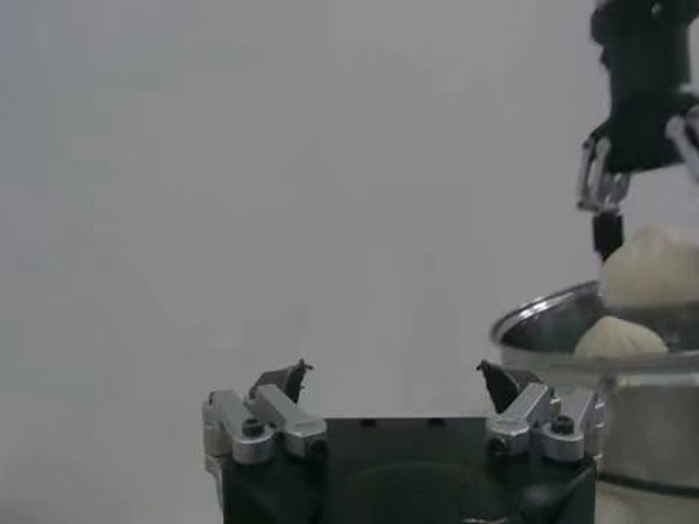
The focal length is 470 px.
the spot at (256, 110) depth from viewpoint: 618 mm
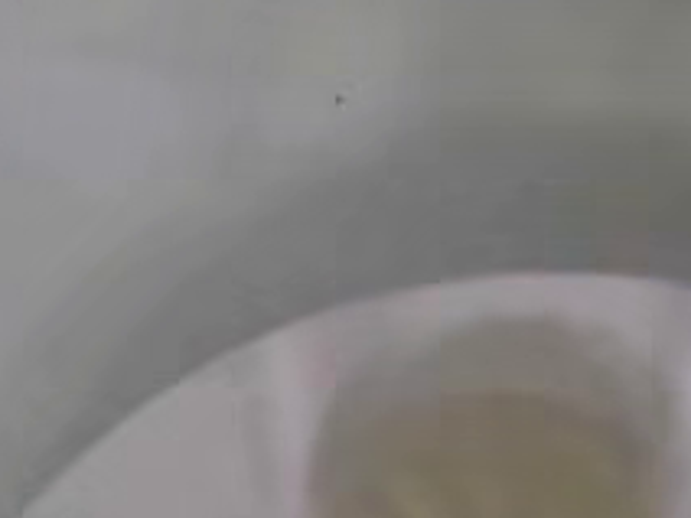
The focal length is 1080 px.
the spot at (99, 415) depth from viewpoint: 268 mm
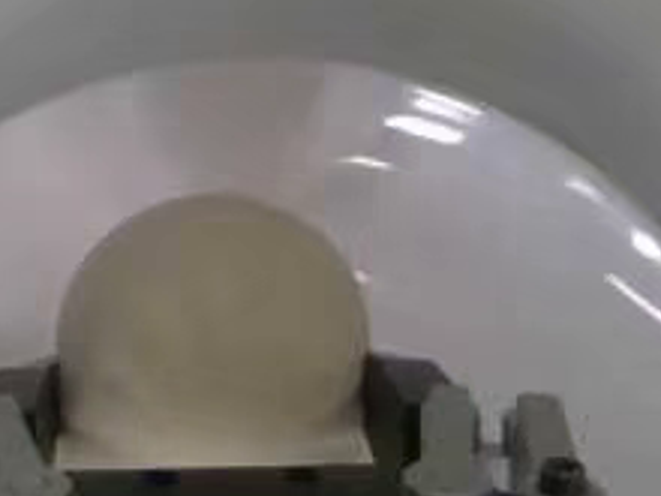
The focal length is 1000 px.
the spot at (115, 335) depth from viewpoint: 227 mm
